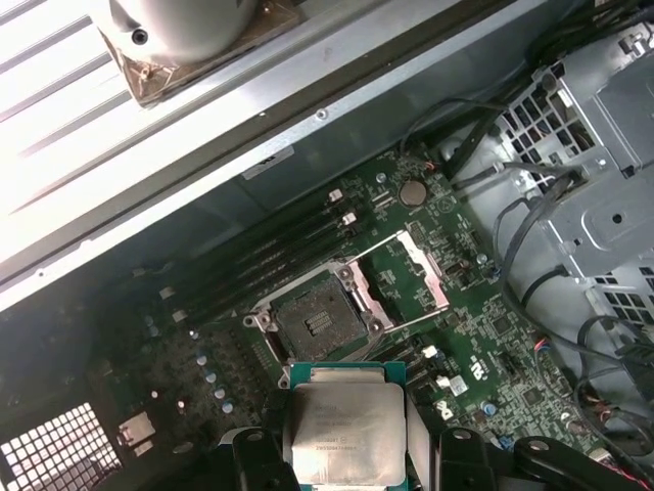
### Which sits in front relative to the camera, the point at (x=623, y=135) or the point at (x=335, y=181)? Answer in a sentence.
The nearer one is the point at (x=623, y=135).

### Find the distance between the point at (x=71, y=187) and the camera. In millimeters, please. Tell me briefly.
Somewhere near 350 mm.

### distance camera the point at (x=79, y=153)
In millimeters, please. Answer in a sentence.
It's roughly 352 mm from the lens.

